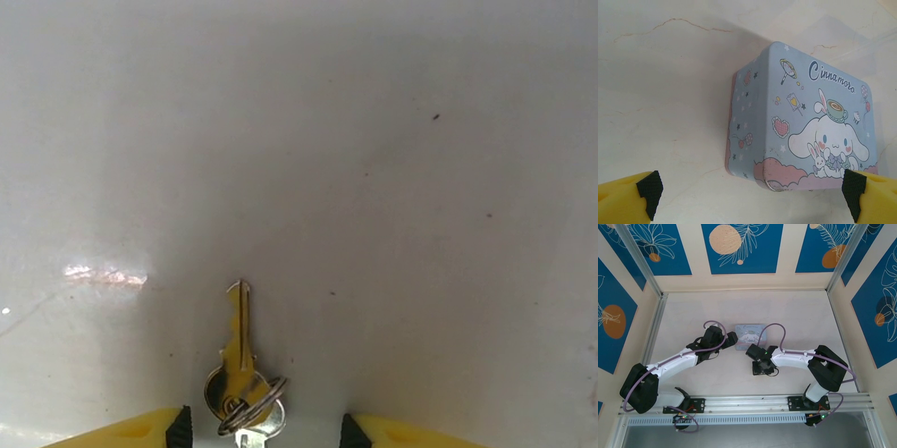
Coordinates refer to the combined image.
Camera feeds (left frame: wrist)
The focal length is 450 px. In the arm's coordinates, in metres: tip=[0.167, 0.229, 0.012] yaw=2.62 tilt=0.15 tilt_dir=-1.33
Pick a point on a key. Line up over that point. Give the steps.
Key: at (235, 339)
Going straight down, the gripper lands at: (269, 432)
Error right in the picture ≈ -0.007 m
Error up in the picture ≈ 0.022 m
Picture right, in the arm's axes = (cos(yaw), sin(yaw)) = (cos(2.62), sin(2.62)) = (-0.867, 0.498)
Picture up, in the arm's axes = (-sin(yaw), cos(yaw)) = (-0.498, -0.867)
Move = error right · picture right + error up · picture up = -0.007 · (-0.867, 0.498) + 0.022 · (-0.498, -0.867) = (-0.005, -0.023) m
Target = tip + move = (0.167, 0.229) + (-0.005, -0.023) = (0.162, 0.206) m
Distance to move = √((-0.005)² + (-0.023)²) = 0.024 m
Lined up before the move (within 0.02 m)? 0.024 ≥ 0.02, so no
